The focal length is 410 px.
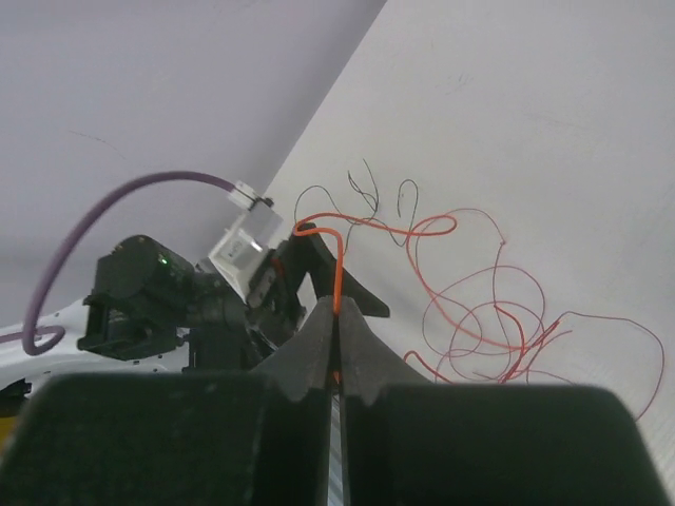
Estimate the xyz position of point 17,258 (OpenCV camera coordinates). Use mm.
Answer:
(-526, 7, 670)

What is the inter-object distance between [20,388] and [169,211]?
1.355 ft

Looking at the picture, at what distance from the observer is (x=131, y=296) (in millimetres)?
309

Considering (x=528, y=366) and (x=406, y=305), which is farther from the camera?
(x=406, y=305)

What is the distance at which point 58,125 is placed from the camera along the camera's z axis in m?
0.625

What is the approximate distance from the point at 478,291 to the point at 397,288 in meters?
0.114

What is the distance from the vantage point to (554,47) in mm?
567

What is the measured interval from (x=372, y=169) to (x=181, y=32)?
0.390m

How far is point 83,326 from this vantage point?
0.396 metres

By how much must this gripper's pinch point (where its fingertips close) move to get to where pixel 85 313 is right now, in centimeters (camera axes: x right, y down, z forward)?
(-24.5, 4.1, 25.2)

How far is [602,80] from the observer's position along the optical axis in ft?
1.688

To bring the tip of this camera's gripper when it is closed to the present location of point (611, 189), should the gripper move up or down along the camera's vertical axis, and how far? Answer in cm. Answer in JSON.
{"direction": "up", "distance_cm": 9.3}

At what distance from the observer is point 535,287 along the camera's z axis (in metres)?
0.482

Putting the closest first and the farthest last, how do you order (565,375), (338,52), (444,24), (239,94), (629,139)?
(565,375) < (629,139) < (444,24) < (239,94) < (338,52)

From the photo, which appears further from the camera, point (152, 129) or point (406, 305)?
point (152, 129)

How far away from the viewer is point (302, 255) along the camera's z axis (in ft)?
1.267

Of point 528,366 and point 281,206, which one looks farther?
point 281,206

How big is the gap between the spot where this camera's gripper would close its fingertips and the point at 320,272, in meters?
0.256

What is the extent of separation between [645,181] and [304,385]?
529 mm

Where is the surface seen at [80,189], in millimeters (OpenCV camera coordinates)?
(-429, -110, 685)

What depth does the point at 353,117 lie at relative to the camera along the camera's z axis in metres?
0.744

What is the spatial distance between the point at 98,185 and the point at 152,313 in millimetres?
479

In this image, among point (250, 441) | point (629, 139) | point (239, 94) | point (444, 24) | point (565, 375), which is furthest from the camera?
point (239, 94)

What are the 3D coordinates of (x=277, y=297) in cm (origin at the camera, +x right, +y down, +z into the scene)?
(-5.1, 3.7, 35.9)

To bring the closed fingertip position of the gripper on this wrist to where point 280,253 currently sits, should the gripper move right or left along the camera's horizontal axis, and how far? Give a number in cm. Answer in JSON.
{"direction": "left", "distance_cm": 4.8}

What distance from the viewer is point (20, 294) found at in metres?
0.699

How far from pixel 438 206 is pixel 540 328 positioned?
217 millimetres
